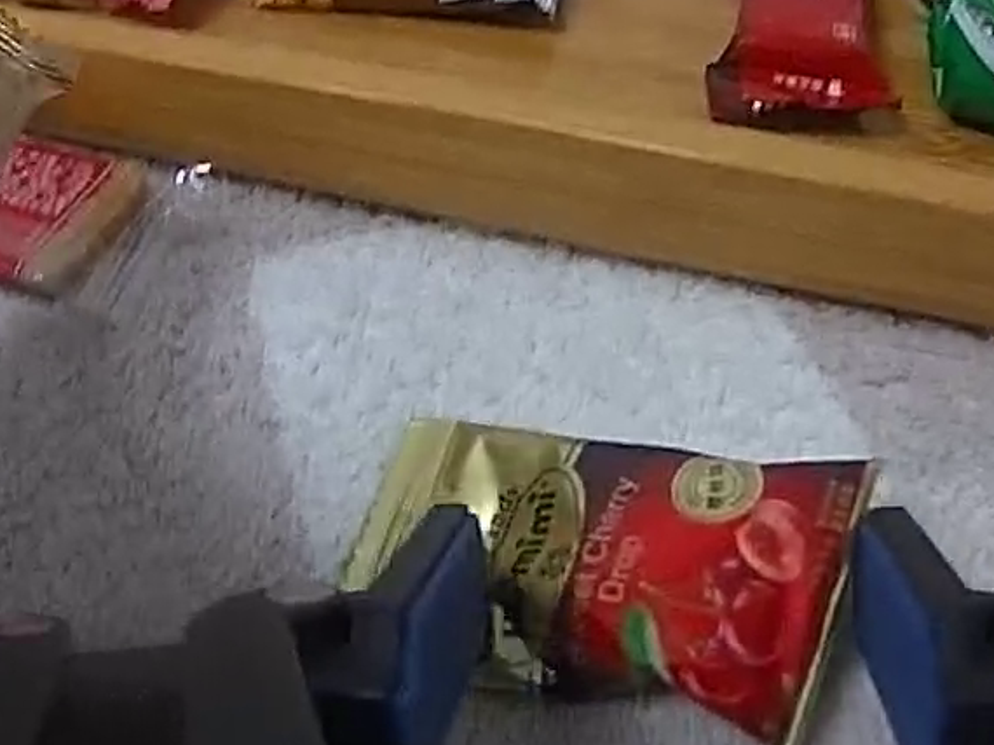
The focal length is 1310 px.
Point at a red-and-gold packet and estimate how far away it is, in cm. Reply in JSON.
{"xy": [642, 569], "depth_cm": 14.2}
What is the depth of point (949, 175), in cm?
20.3
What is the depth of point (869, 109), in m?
0.252
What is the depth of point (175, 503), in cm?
17.9
